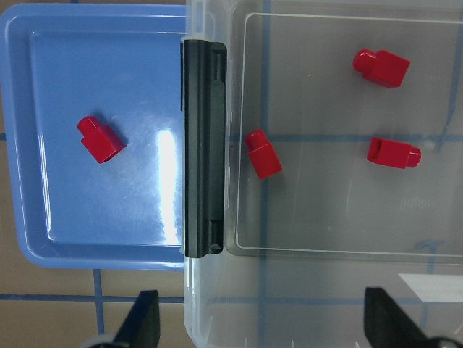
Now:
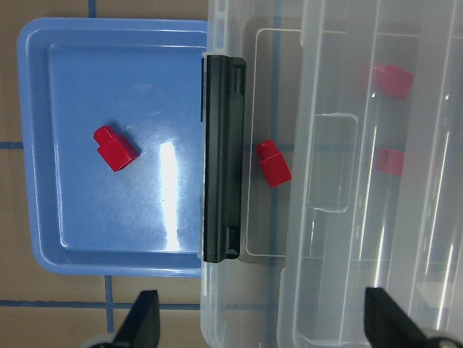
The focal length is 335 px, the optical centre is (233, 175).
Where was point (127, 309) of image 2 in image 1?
[119, 305]
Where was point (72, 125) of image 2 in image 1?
[56, 115]
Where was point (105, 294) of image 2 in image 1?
[94, 288]
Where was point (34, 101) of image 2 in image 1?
[16, 90]
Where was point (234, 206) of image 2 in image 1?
[216, 199]
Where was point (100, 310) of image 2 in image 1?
[90, 303]
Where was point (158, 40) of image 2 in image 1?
[142, 26]
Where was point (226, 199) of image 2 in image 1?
[208, 192]
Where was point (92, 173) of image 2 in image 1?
[78, 165]
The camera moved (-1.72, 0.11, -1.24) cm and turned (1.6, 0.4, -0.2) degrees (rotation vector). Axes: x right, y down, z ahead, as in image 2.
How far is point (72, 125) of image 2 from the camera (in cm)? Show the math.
In image 1: (56, 115)
Lens distortion: small
With the camera's turn undone = (56, 115) rotated by (-1.6, -0.4, 0.2) degrees = (54, 124)
Disparity in x = 54 − 72 = -18 px
Pixels from centre = 54 − 233 = -179 px
Depth = (focal length × move right − pixels from centre × move ahead) / disparity = (335 × (-1.72) − (-179) × (-1.24)) / (-18) = (-576.2 − 221.96) / (-18) = -798.16 / (-18) = 44.3 cm
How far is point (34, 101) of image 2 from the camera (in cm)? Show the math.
In image 1: (16, 90)
Lens distortion: small
With the camera's turn undone = (16, 90) rotated by (-1.6, -0.4, 0.2) degrees = (14, 99)
Disparity in x = 14 − 34 = -20 px
Pixels from centre = 14 − 233 = -219 px
Depth = (focal length × move right − pixels from centre × move ahead) / disparity = (335 × (-1.72) − (-219) × (-1.24)) / (-20) = (-576.2 − 271.56) / (-20) = -847.76 / (-20) = 42.4 cm
